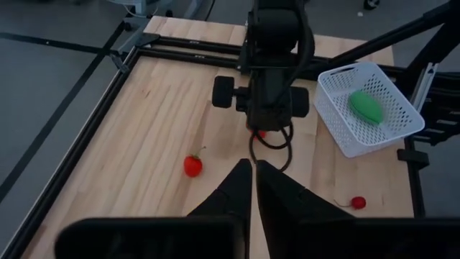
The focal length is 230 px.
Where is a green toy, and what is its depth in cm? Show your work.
Pixel: (364, 106)
Edges: (350, 95), (382, 120)
Apparent size = √((382 - 350)² + (120 - 95)²) = 41 px
Actual size ≈ 8.8 cm
Distance from the camera = focal length · actual size / apparent size = 230 · 8.8 / 41 = 49.4 cm
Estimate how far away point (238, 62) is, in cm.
65.5
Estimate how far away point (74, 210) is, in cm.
48.4
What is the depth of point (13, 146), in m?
1.621
